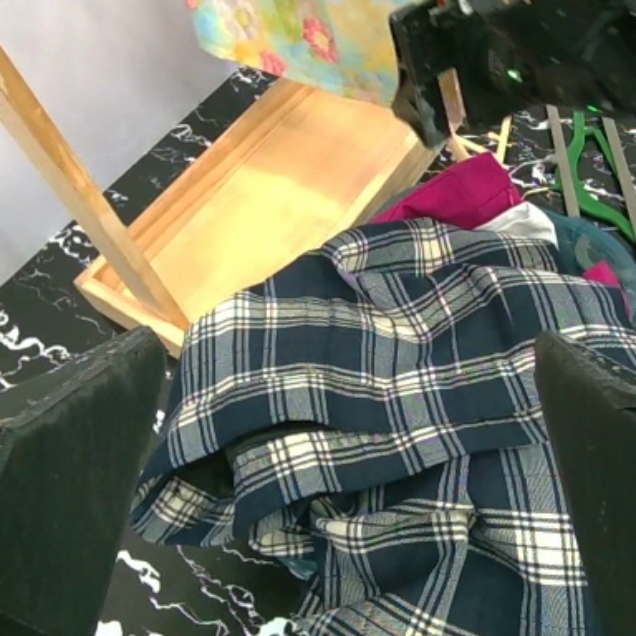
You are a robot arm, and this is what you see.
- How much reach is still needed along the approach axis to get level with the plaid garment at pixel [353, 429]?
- Still 0.107 metres.
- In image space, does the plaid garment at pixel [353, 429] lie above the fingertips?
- No.
